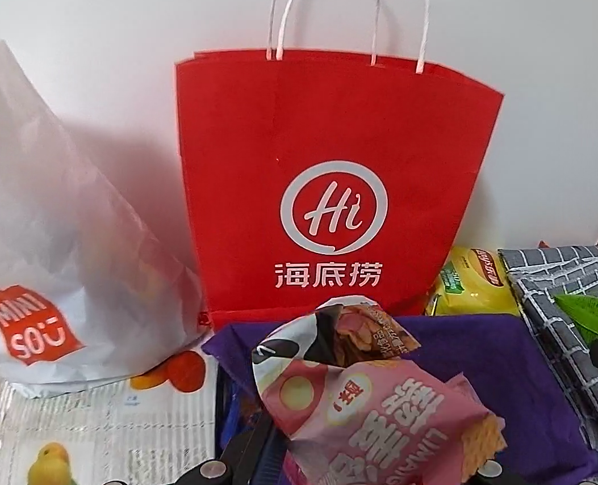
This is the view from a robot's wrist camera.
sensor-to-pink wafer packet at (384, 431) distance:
7 centimetres
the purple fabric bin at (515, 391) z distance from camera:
29 centimetres
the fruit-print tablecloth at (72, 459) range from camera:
22 centimetres
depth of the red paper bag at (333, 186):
26 centimetres
